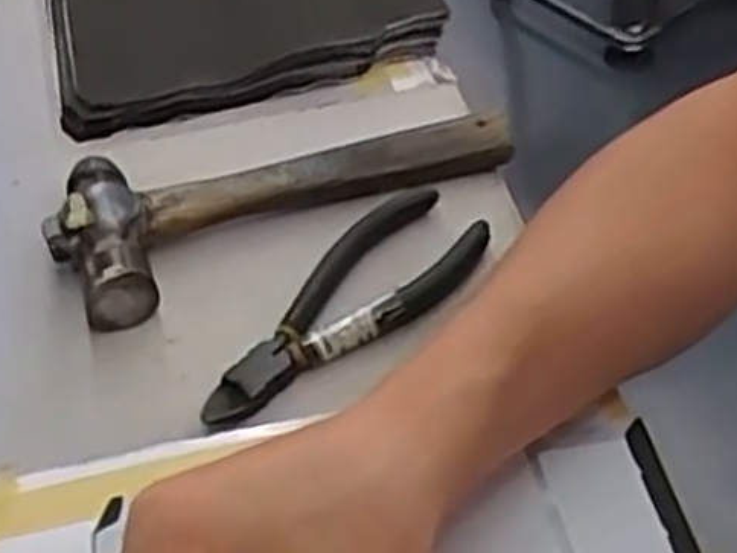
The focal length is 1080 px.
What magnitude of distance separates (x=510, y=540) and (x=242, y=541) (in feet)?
0.371

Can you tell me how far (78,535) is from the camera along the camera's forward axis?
37.9 cm

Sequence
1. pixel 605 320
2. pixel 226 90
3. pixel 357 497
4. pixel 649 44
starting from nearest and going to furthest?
pixel 357 497
pixel 605 320
pixel 226 90
pixel 649 44

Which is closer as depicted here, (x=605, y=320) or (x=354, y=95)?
(x=605, y=320)

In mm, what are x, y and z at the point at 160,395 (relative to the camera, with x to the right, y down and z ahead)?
(-84, 48, 433)

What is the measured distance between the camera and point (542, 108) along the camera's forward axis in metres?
1.637

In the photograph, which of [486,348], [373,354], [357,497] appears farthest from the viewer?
[373,354]

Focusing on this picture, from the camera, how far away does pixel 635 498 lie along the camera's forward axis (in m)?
0.376

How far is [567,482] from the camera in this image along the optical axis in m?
0.381

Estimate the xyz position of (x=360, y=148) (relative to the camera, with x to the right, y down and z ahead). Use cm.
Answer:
(-0.4, -5.9, 49.7)

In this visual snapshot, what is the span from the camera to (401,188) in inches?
19.58

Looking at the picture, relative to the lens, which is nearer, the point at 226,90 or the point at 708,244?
the point at 708,244

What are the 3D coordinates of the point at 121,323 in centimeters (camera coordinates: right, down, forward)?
(-10.4, 2.0, 45.0)

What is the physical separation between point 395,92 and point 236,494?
0.984 feet

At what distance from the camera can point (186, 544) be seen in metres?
0.291

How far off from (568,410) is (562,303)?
4.0cm

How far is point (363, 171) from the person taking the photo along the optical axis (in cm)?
49.0

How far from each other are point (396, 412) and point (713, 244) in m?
0.145

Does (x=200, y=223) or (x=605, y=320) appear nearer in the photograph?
(x=605, y=320)

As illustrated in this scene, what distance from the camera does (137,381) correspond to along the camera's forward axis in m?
0.440

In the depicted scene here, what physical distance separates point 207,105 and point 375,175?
0.350ft

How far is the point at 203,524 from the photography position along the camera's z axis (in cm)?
29.3

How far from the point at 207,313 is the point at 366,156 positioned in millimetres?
103
